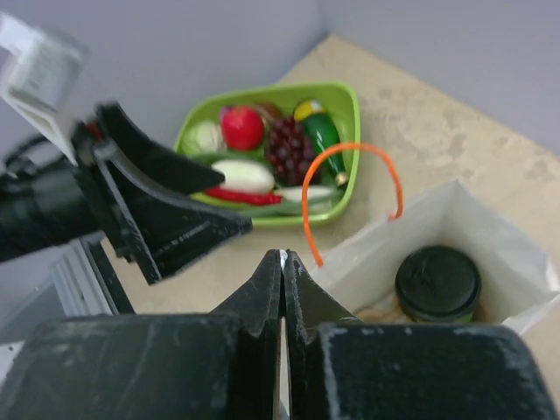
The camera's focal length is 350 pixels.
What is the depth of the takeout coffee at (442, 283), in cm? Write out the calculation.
Actual span ≈ 8.7 cm
Edge pixels: (395, 283), (480, 283)
Span in the image = 480 - 395 = 85 px
Distance from the camera = focal length * actual span / span in the image = 350 * 8.7 / 85 = 35.8 cm
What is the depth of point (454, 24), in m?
0.507
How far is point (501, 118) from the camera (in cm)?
56.3
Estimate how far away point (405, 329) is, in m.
0.033
